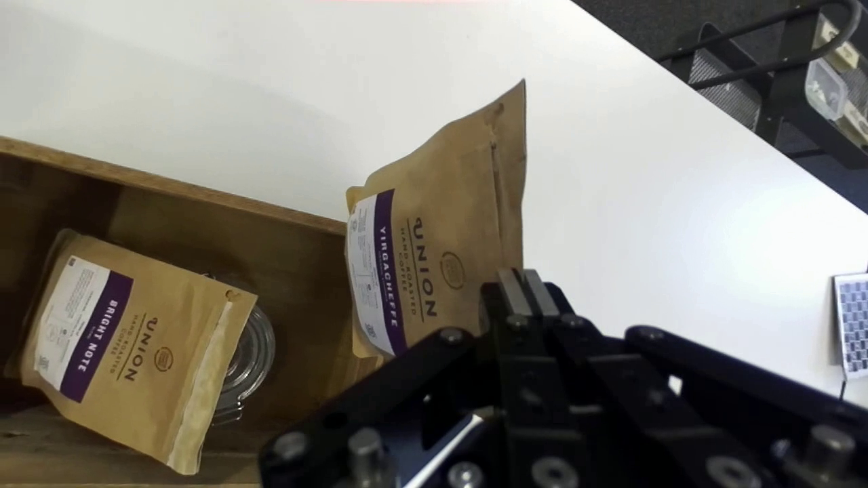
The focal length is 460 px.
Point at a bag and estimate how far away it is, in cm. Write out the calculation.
Pixel: (137, 322)
Edge pixels: (99, 433), (158, 261)
Apparent size = √((158 − 99)² + (433 − 261)²) = 182 px
Real size ≈ 12.5 cm
Depth = focal length × real size ÷ apparent size = 460 × 12.5 ÷ 182 = 31.6 cm
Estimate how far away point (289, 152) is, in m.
0.487
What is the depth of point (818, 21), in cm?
95.3
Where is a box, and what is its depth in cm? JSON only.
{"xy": [218, 232], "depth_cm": 45.8}
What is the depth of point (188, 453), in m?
0.309
